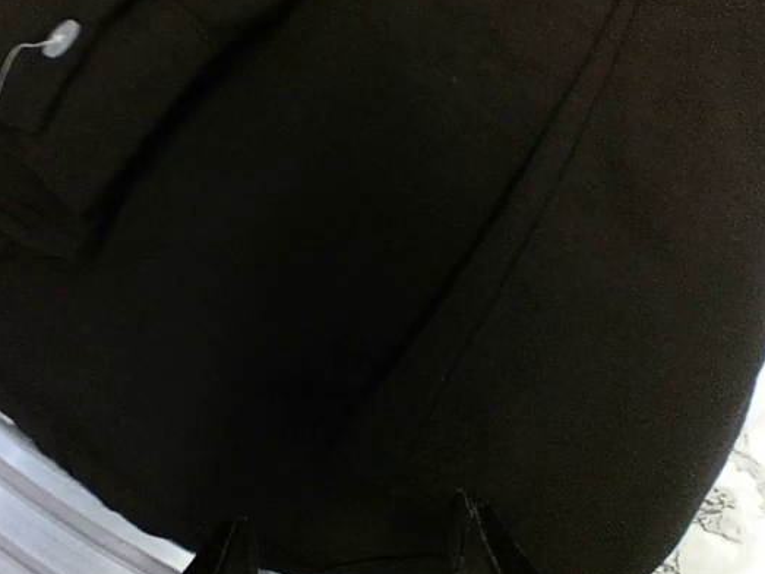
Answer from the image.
Q: Would an arrow drawn from the gripper pointing away from the white button located at (66, 31) aim to the left or right?
A: Right
Q: Someone sees this photo reflected in a mirror. Which half, left or right, should they look at to find the white button located at (66, 31)?
A: Right
